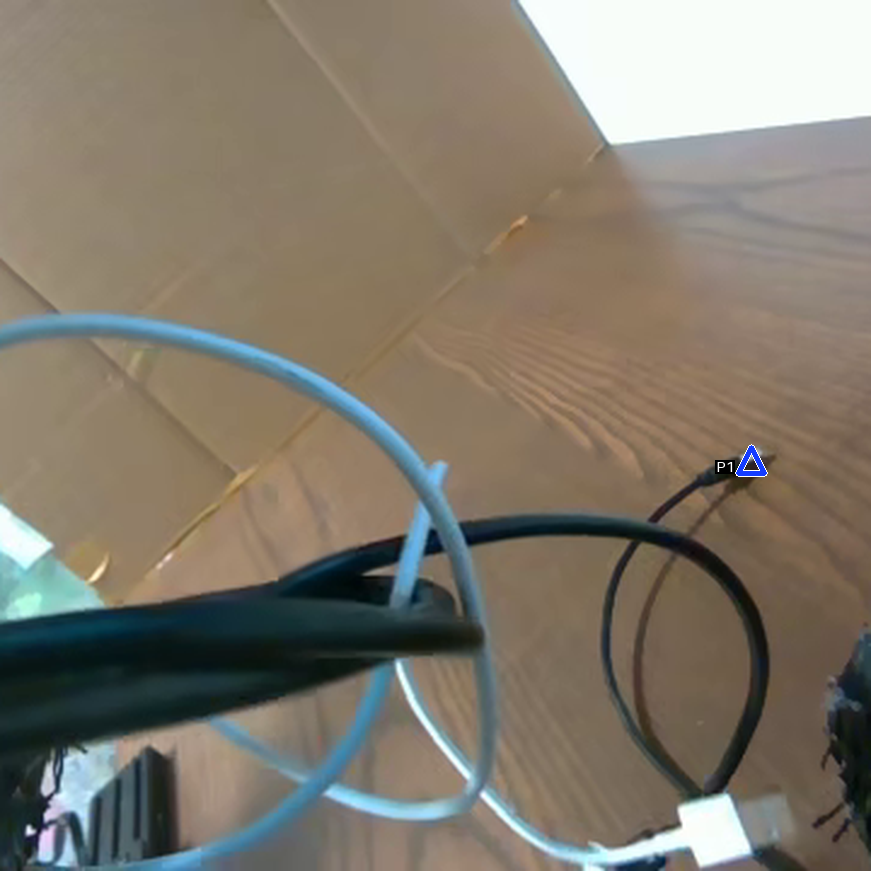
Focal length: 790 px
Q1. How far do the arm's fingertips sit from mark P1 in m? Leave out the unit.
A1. 0.376

